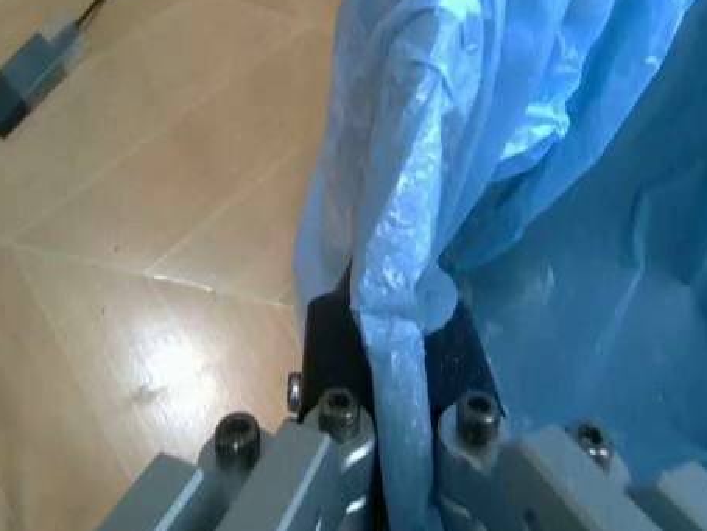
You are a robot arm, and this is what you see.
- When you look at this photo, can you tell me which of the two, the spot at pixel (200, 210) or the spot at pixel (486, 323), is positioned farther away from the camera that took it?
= spot at pixel (200, 210)
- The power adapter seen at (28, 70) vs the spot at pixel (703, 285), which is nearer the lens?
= spot at pixel (703, 285)
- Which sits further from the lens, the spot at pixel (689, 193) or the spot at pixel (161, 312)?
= spot at pixel (161, 312)
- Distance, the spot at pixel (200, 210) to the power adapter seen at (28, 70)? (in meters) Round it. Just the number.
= 0.30
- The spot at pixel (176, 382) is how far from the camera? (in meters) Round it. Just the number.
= 0.73
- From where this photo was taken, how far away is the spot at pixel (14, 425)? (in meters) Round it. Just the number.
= 0.67
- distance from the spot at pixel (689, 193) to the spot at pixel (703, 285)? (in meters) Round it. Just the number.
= 0.03
